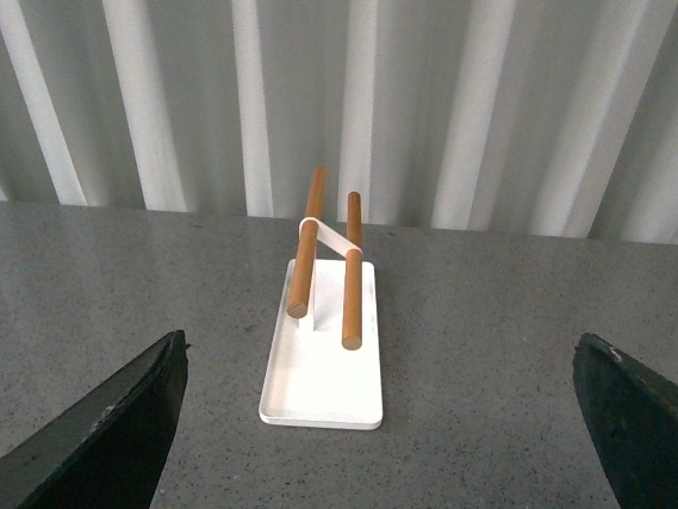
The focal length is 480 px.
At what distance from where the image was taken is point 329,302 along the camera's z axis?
554 mm

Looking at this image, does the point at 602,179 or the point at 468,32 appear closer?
the point at 468,32

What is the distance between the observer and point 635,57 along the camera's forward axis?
1.893 feet

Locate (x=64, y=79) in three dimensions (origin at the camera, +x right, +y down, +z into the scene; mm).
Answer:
(-367, -235, 626)

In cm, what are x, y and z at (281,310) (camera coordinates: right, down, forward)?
(-6.4, 6.3, 53.5)

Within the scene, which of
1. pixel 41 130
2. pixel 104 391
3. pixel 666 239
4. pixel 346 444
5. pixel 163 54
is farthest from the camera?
pixel 666 239

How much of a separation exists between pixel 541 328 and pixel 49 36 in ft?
2.281

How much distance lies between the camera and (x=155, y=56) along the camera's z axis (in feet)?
1.949

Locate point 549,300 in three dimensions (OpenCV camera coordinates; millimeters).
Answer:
(256, 56, 579)

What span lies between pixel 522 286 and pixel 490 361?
157mm

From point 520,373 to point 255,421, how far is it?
0.856ft

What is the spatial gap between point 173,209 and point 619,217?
0.698 m

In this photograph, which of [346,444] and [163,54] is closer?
[346,444]

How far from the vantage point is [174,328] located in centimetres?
50.7

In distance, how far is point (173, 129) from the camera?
2.148 ft

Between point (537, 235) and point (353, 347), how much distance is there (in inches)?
18.75

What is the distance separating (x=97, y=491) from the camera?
0.068 metres

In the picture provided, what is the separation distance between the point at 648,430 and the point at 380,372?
1.305 ft

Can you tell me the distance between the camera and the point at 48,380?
1.448ft

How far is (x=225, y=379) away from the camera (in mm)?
450

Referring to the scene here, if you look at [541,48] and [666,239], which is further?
[666,239]

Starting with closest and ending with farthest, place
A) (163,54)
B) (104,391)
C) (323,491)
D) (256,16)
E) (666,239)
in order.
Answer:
(104,391)
(323,491)
(256,16)
(163,54)
(666,239)

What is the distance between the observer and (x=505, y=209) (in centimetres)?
75.3
